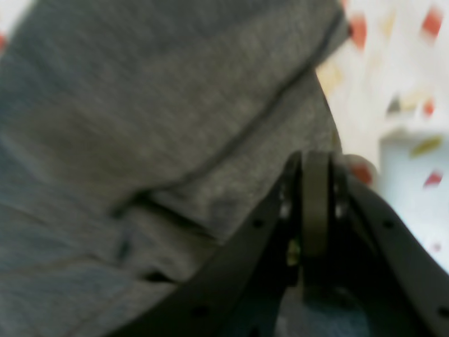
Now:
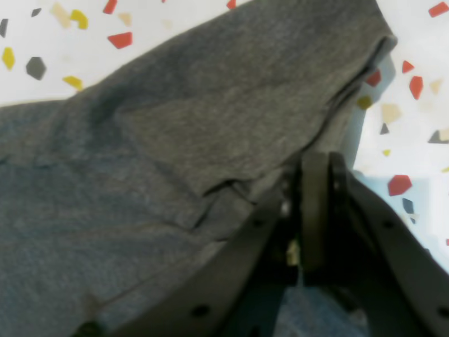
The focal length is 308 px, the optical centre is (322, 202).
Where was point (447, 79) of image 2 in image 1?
[399, 31]
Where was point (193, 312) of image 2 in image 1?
on the gripper
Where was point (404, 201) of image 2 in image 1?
hidden
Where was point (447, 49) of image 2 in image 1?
out of view
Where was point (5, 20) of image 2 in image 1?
out of view
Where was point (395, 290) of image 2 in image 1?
on the gripper
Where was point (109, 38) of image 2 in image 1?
out of view
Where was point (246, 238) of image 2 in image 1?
on the gripper
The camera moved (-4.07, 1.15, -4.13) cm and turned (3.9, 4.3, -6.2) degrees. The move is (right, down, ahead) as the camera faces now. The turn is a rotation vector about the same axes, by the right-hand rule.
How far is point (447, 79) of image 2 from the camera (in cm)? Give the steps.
Same point in image 1: (399, 31)
Lens distortion: small
Without the rotation = (399, 31) rotated by (-3.9, -4.3, 6.2) degrees = (389, 68)
Parallax in x = 389 - 447 = -58 px
Pixels from centre = 389 - 322 = 67 px
Depth = (focal length · move right - pixels from centre · move ahead) / parallax = (308 · (-4.07) - 67 · (-4.13)) / (-58) = (-1253.56 - (-276.71)) / (-58) = -976.85 / (-58) = 16.8 cm
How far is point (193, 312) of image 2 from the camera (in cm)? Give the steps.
Same point in image 1: it moves with the camera, so can't triangulate
Depth ≈ 5.7 cm
